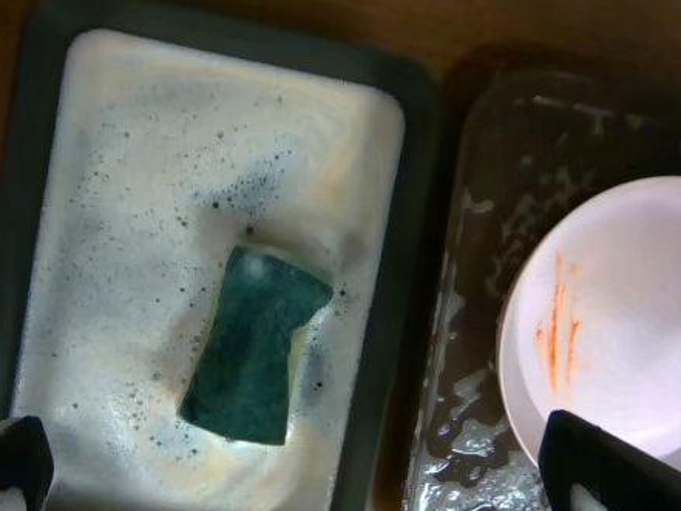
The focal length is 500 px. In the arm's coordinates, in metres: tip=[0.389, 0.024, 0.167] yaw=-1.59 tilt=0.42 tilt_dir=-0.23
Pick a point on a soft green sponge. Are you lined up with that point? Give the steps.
Soft green sponge: at (272, 295)
Going straight down, the gripper lands at: (269, 324)
Gap right in the picture ≈ 0.002 m
Gap up in the picture ≈ 0.014 m
Picture right, in the arm's axes = (cos(yaw), sin(yaw)) = (cos(-1.59), sin(-1.59)) = (-0.019, -1.000)
Picture up, in the arm's axes = (-sin(yaw), cos(yaw)) = (1.000, -0.019)
Move = gap right × picture right + gap up × picture up = 0.002 × (-0.019, -1.000) + 0.014 × (1.000, -0.019) = (0.014, -0.002) m
New position = tip + move = (0.389, 0.024) + (0.014, -0.002) = (0.403, 0.022) m
Length of the move = √(0.014² + (-0.002)²) = 0.014 m
Lined up (within 0.02 m)? 0.014 < 0.02, so yes
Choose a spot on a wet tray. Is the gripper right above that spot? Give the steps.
Wet tray: at (567, 133)
Going straight down, the gripper lands at: (269, 324)
Gap right in the picture ≈ 0.166 m
Gap up in the picture ≈ 0.101 m
Picture right, in the arm's axes = (cos(yaw), sin(yaw)) = (cos(-1.59), sin(-1.59)) = (-0.019, -1.000)
Picture up, in the arm's axes = (-sin(yaw), cos(yaw)) = (1.000, -0.019)
Move = gap right × picture right + gap up × picture up = 0.166 × (-0.019, -1.000) + 0.101 × (1.000, -0.019) = (0.098, -0.168) m
New position = tip + move = (0.389, 0.024) + (0.098, -0.168) = (0.487, -0.144) m
Length of the move = √(0.098² + (-0.168)²) = 0.194 m
Lined up (within 0.02 m)? 0.194 ≥ 0.02, so no
